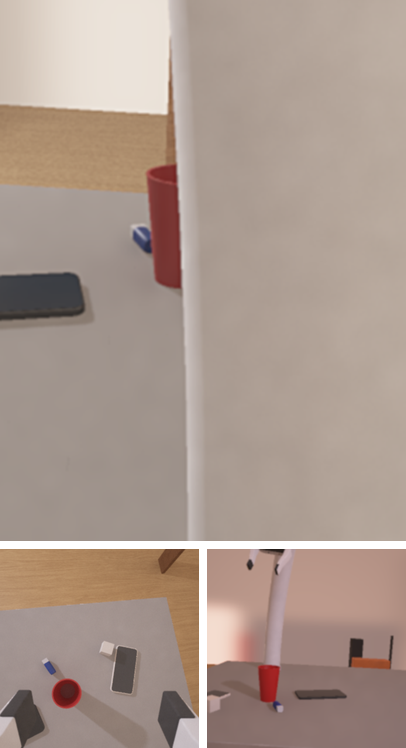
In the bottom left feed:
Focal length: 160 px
the cube near (106, 648) depth value ... 46.4 cm.
the cup near (66, 693) camera distance ... 44.7 cm.
distance from camera to the phone near (123, 670) ... 48.5 cm.
the spot at pixel (197, 581) camera distance ... 160.1 cm.
the plug near (49, 666) depth estimate ... 44.0 cm.
the spot at pixel (98, 696) or the spot at pixel (183, 612) farther away ... The spot at pixel (183, 612).
more distant: the spot at pixel (155, 610) or the spot at pixel (64, 720) ... The spot at pixel (155, 610).
